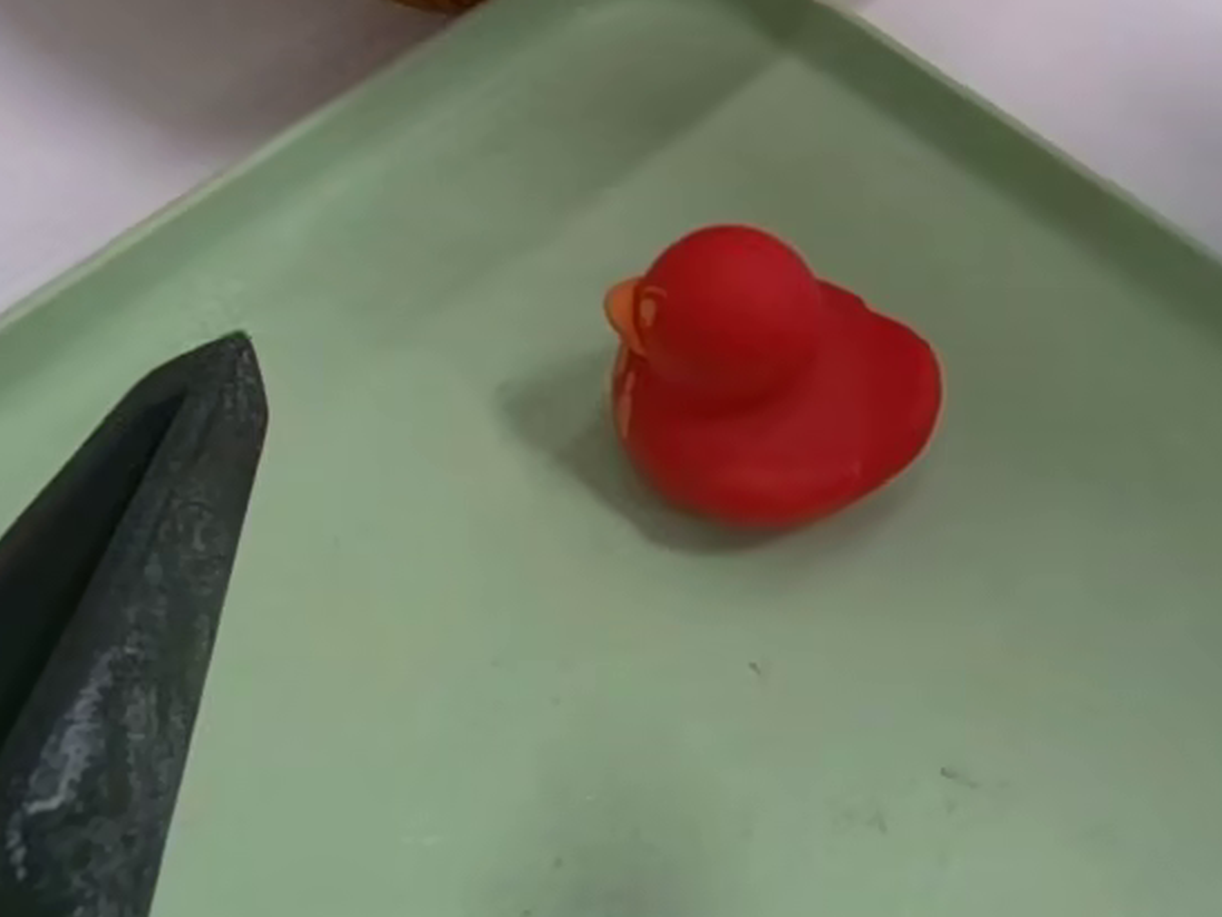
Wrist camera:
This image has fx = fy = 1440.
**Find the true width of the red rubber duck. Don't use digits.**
two inches

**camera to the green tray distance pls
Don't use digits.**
eight inches

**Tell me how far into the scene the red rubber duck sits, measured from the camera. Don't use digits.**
eight inches

